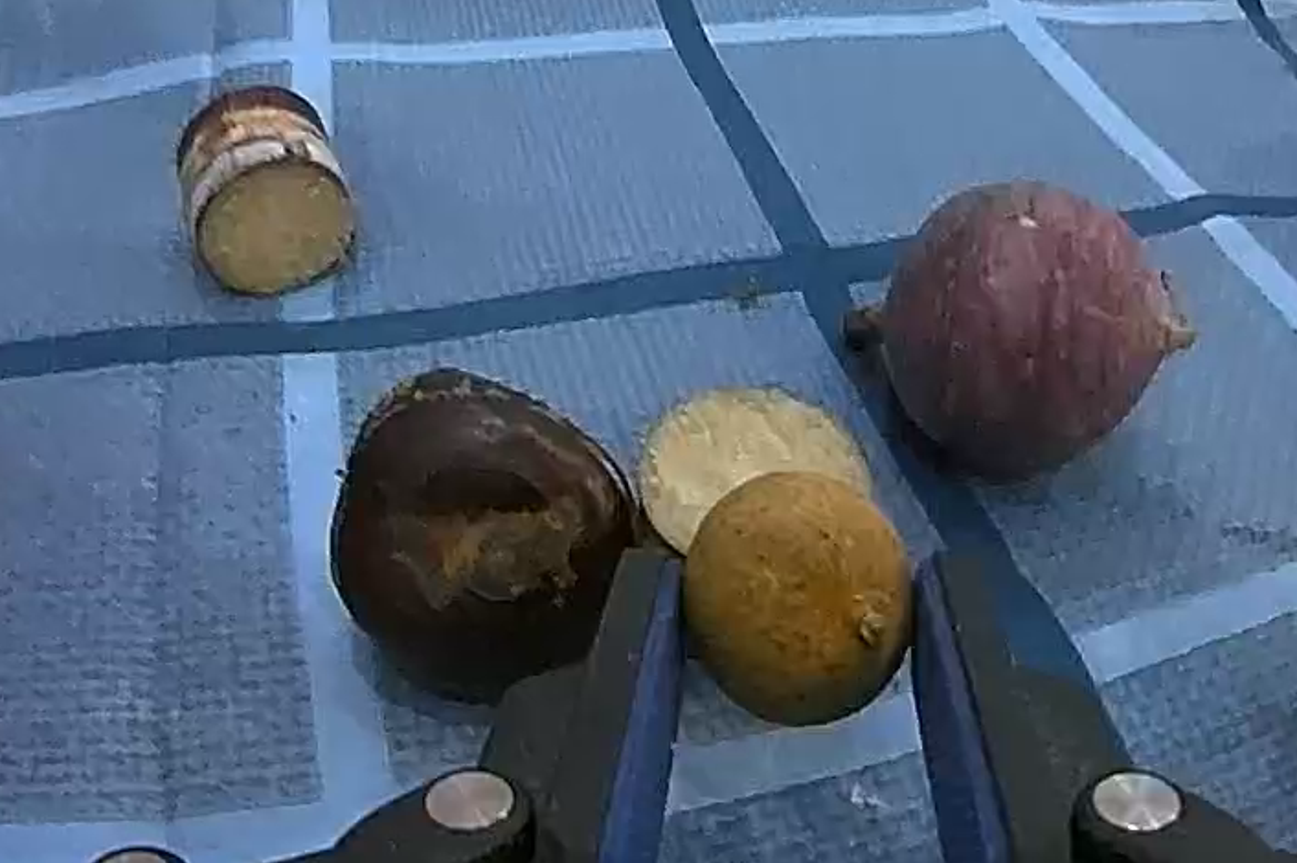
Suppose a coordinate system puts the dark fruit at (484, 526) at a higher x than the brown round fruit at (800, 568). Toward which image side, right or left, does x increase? left
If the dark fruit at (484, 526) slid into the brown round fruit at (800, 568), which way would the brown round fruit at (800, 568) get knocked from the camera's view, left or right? right
